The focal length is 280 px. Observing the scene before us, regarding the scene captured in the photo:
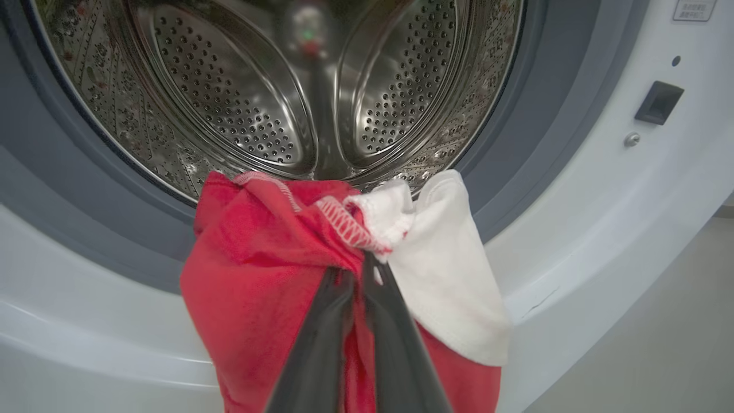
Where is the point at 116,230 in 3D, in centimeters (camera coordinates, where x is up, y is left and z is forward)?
(-0.6, 15.5, 16.5)

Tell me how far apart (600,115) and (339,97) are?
39.2 centimetres

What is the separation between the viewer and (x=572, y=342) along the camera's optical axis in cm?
21.0

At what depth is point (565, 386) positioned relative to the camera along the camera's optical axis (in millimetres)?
244

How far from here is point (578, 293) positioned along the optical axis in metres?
0.188

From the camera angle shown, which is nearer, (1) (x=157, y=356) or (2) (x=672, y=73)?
(2) (x=672, y=73)

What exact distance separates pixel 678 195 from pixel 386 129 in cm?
40.8

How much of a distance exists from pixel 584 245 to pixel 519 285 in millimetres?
47

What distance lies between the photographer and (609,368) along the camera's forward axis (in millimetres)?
226

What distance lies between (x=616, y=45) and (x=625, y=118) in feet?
0.133

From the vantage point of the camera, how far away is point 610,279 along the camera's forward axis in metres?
0.179

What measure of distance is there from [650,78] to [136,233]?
0.308m

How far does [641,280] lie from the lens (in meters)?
0.177

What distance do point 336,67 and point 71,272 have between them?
1.344 ft

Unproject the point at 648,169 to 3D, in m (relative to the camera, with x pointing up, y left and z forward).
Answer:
(0.030, -0.162, 0.154)

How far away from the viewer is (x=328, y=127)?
19.02 inches

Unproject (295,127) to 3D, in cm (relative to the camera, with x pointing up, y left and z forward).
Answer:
(16.0, 12.5, 47.3)

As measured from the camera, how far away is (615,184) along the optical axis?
16.1cm

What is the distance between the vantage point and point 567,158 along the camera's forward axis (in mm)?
150

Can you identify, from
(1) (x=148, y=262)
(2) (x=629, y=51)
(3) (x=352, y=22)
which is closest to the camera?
(2) (x=629, y=51)

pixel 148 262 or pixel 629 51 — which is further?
pixel 148 262

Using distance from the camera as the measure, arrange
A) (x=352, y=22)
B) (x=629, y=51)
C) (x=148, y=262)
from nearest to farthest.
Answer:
(x=629, y=51) < (x=148, y=262) < (x=352, y=22)

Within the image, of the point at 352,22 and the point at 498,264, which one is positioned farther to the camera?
the point at 352,22
